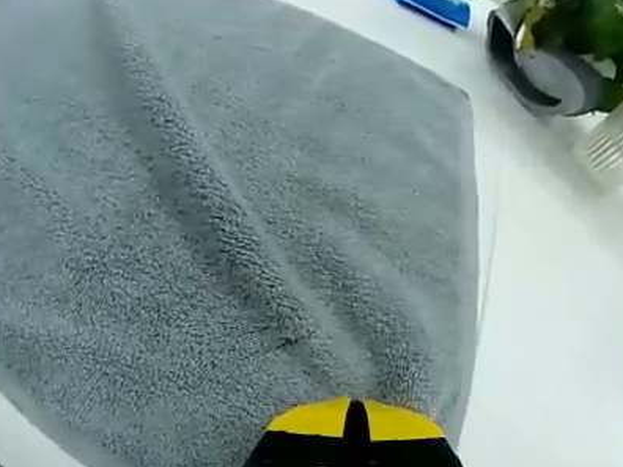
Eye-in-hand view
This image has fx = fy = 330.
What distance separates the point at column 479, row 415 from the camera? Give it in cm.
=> around 12.6 centimeters
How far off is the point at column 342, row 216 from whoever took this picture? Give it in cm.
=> around 15.3 centimeters
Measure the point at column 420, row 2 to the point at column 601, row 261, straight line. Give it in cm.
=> around 37.6 centimeters
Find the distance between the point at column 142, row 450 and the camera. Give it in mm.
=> around 85 millimeters
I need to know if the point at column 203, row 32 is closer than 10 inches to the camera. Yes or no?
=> yes
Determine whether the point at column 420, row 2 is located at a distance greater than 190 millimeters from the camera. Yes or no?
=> yes
